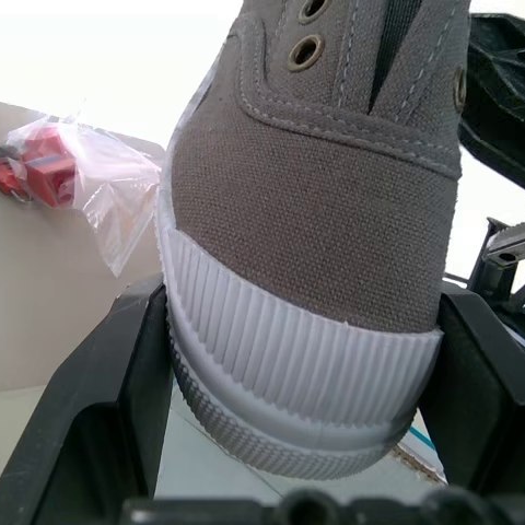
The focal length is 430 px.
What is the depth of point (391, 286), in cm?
6.9
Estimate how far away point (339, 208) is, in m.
0.067
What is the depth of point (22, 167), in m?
0.373
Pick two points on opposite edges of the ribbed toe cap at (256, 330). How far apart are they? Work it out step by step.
Actual size ≈ 4.5 cm
Edges: (170, 298), (416, 392)
Size in the image = √((416 − 170)² + (392 − 298)²) = 263 px
